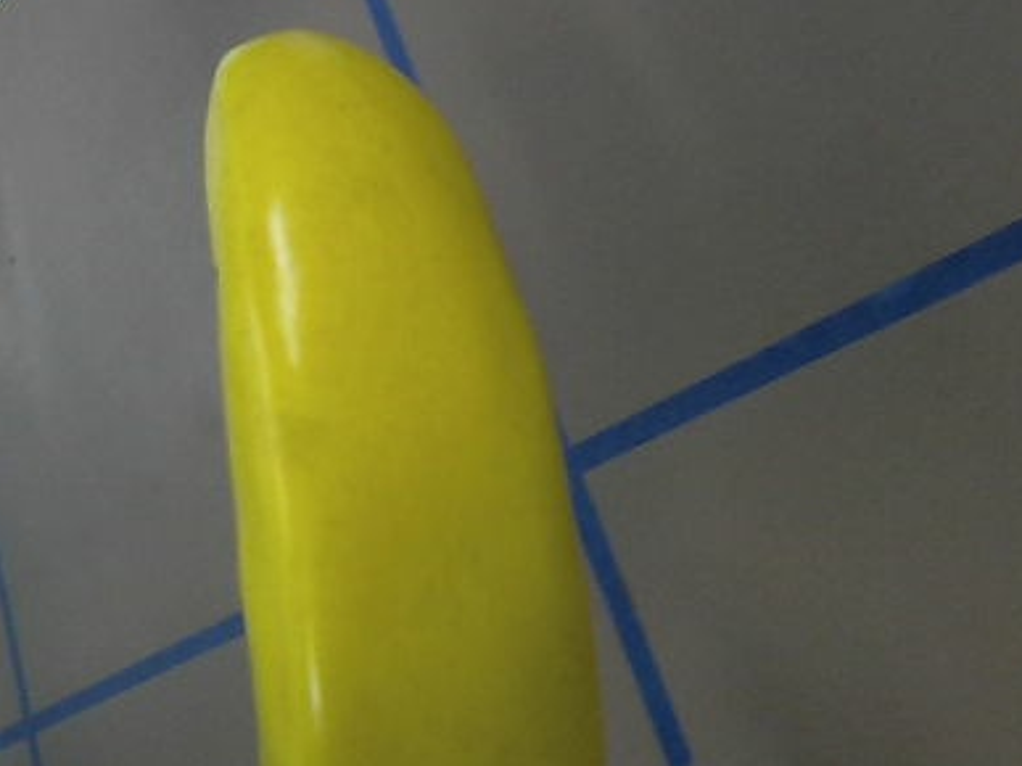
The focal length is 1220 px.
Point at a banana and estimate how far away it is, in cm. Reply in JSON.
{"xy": [402, 556], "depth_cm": 11.3}
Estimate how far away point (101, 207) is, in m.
0.67
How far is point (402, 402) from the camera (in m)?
0.12
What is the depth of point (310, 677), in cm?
11.3
